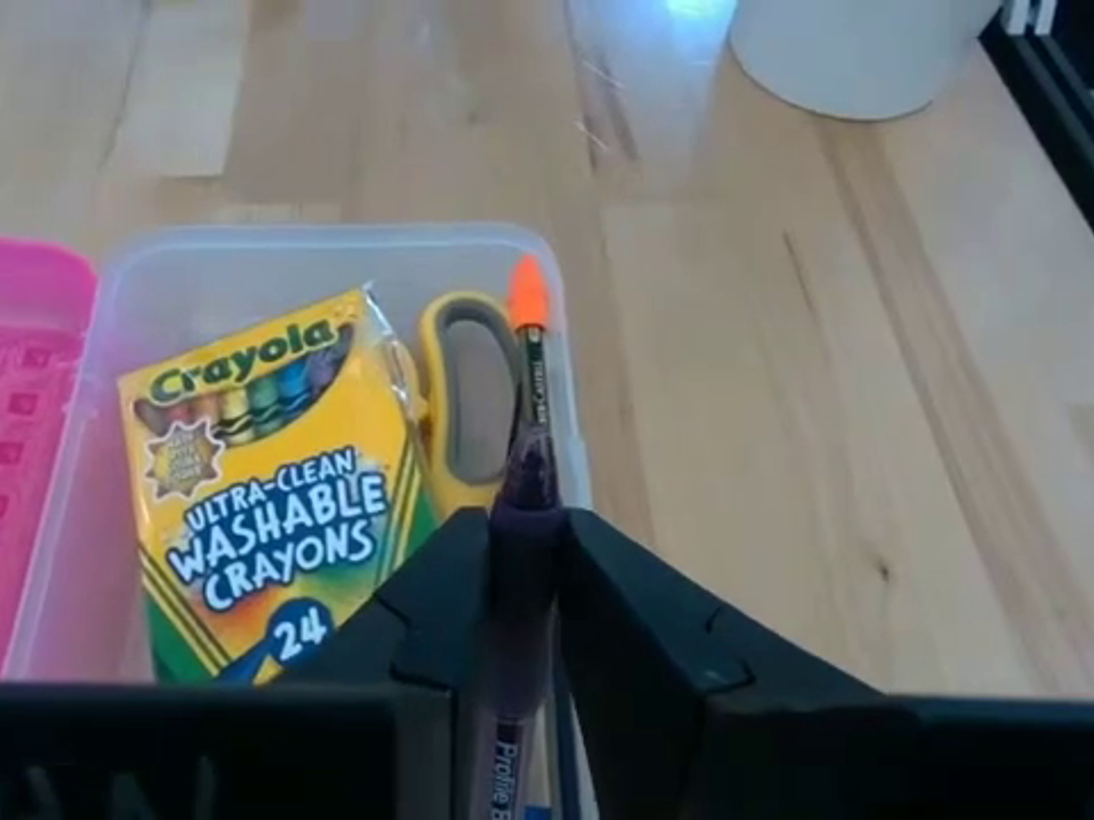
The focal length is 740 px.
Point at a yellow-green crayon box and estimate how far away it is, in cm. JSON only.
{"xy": [286, 513], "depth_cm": 17.3}
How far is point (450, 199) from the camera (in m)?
0.274
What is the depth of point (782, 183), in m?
0.283
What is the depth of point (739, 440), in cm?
22.8
